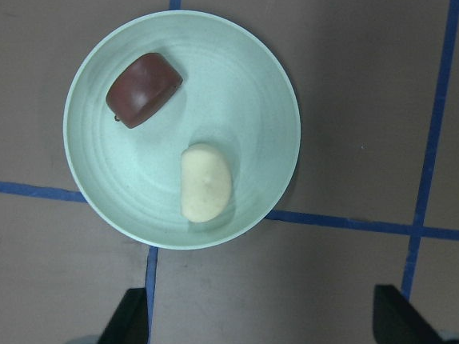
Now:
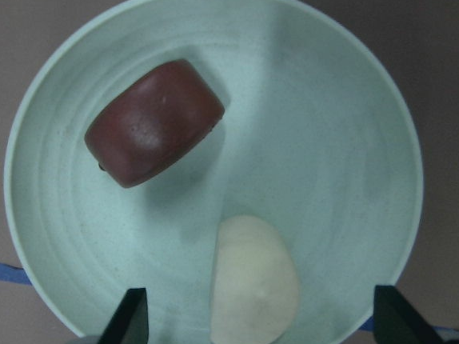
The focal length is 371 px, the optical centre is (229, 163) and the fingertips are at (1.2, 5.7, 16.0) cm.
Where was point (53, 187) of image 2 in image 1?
[89, 134]
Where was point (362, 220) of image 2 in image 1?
[274, 144]
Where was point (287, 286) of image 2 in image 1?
[222, 176]
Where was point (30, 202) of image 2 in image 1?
[77, 142]
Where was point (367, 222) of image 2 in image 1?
[276, 145]
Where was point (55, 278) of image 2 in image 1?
[92, 188]
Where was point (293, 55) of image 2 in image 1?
[221, 46]
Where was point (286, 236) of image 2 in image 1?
[229, 158]
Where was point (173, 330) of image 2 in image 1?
[164, 223]
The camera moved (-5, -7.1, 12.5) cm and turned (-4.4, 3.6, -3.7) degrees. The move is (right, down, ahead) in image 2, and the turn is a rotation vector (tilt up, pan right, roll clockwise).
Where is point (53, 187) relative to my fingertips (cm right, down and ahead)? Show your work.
Match in image 1: (89, 134)
Lens distortion: small
Corrected for the turn = (89, 134) rotated by (4.4, -3.6, 3.7) degrees = (63, 94)
Shift in y = 94 - 187 = -93 px
Pixels from centre = 94 - 163 = -69 px
Depth = (focal length × move down - pixels from centre × move ahead) / shift = (371 × (-7.1) - (-69) × 12.5) / (-93) = (-2634.1 - (-862.5)) / (-93) = -1771.6 / (-93) = 19.0 cm
Right of the camera = (x - centre x) × depth / focal length = (53 - 229) × 19.0 / 371 = -9.0 cm
Down from the camera = (y - centre y) × depth / focal length = (187 - 163) × 19.0 / 371 = 1.2 cm
Offset = (right, down, depth) - fingertips = (-9.0, 1.2, 19.0) - (1.2, 5.7, 16.0) = (-10.2, -4.5, 3.0) cm
Would the fingertips close on that exact spot? no
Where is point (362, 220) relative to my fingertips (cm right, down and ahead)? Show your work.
Match in image 1: (274, 144)
Lens distortion: small
Corrected for the turn = (274, 144) rotated by (4.4, -3.6, 3.7) degrees = (253, 118)
Shift in x = 253 - 362 = -109 px
Pixels from centre = 253 - 229 = 24 px
Depth = (focal length × move right - pixels from centre × move ahead) / shift = (371 × (-5) - 24 × 12.5) / (-109) = (-1855 - 300) / (-109) = -2155 / (-109) = 19.8 cm
Right of the camera = (x - centre x) × depth / focal length = (362 - 229) × 19.8 / 371 = 7.1 cm
Down from the camera = (y - centre y) × depth / focal length = (220 - 163) × 19.8 / 371 = 3.0 cm
Offset = (right, down, depth) - fingertips = (7.1, 3.0, 19.8) - (1.2, 5.7, 16.0) = (5.9, -2.7, 3.8) cm
Would the fingertips close on that exact spot? no
